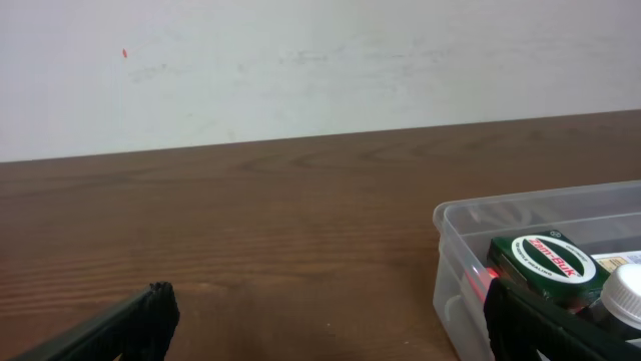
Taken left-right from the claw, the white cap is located 6.0 inches to the right.
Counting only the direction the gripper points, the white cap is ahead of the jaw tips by 2.1 inches.
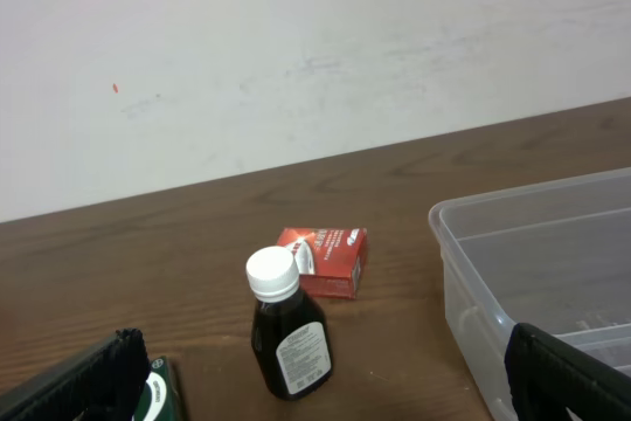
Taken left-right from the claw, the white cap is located 1.0 inches to the left.
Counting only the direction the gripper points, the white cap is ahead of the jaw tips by 4.5 inches.
